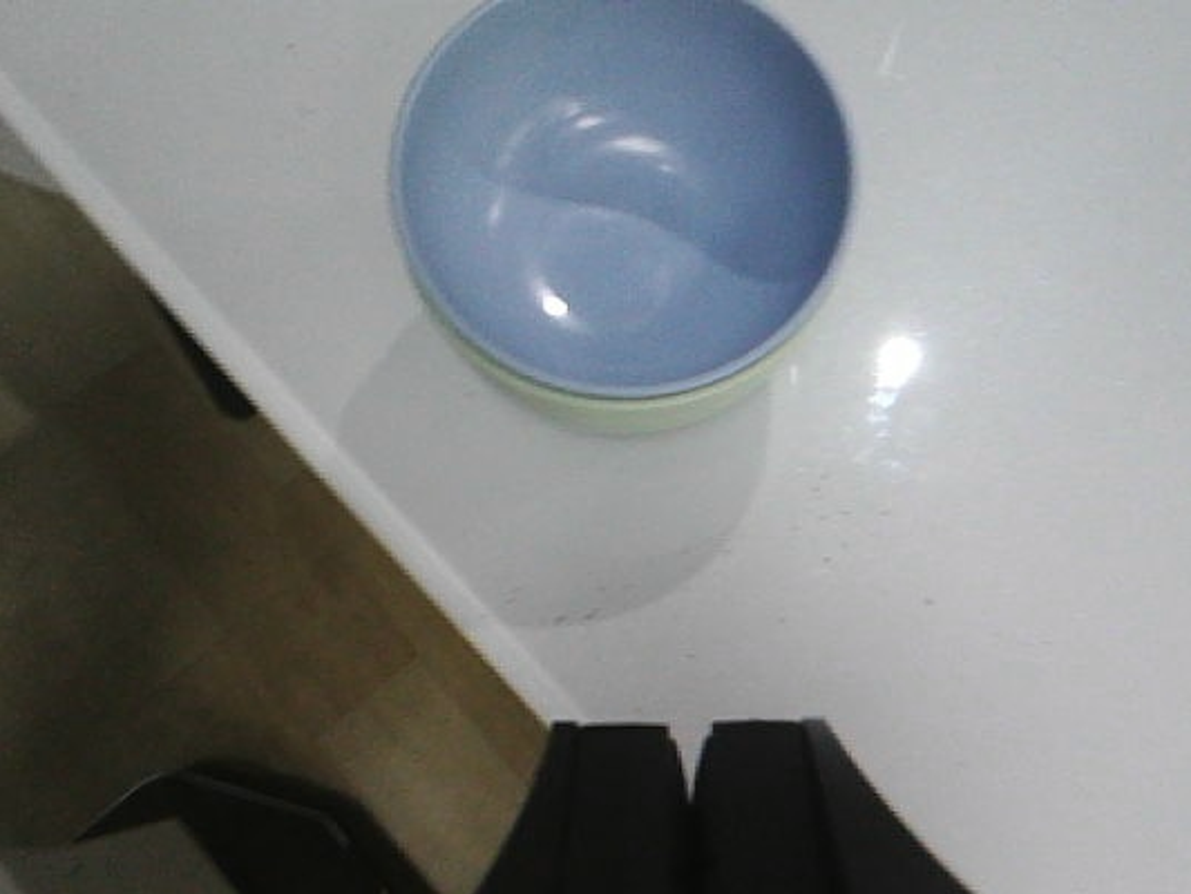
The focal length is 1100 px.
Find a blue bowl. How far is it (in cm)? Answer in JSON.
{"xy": [624, 168], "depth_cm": 37.5}
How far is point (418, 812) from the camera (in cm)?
105.6
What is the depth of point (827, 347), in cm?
38.6
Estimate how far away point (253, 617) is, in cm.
112.0
